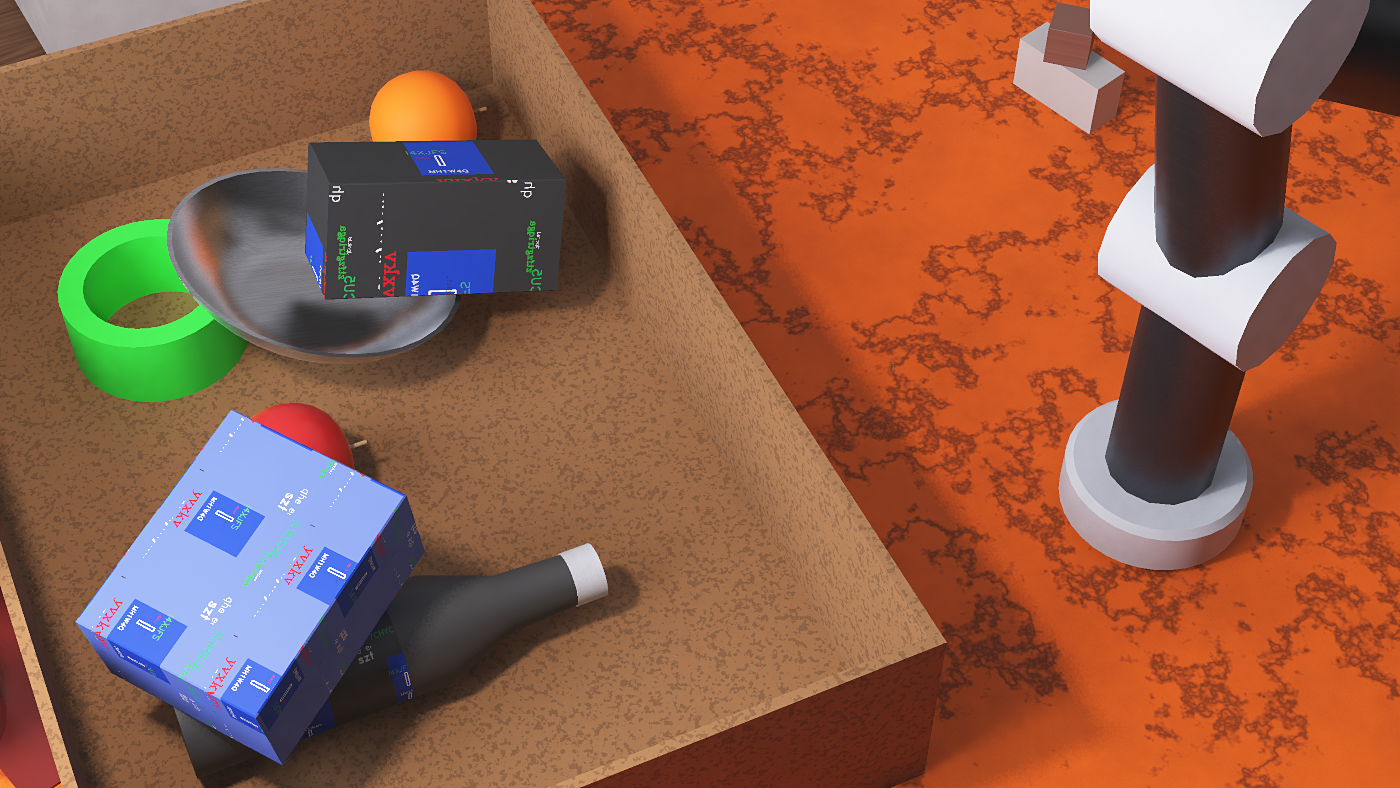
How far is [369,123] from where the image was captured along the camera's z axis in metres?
1.366

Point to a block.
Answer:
[1069,85]

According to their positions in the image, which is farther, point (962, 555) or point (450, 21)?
point (450, 21)

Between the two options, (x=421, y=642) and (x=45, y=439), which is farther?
(x=45, y=439)

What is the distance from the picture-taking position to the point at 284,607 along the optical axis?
1.009 m

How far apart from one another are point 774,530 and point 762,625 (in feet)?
0.188

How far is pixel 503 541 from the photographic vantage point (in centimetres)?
119.7

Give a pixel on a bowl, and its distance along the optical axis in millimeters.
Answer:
[275,279], 1268 millimeters

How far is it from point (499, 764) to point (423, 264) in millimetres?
297

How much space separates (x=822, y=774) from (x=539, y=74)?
0.506 metres

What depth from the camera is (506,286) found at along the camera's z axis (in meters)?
1.247

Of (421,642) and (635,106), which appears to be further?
(635,106)

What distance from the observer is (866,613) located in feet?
3.575

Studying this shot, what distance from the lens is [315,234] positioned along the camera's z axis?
48.43 inches

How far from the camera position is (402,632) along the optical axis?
3.570ft

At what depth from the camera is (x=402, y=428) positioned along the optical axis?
1.251 metres

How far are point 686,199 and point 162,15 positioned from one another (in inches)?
45.39

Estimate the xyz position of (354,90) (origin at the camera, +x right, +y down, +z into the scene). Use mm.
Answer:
(-227, -200, 1404)

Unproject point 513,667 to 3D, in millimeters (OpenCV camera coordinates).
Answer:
(-100, 146, 1142)
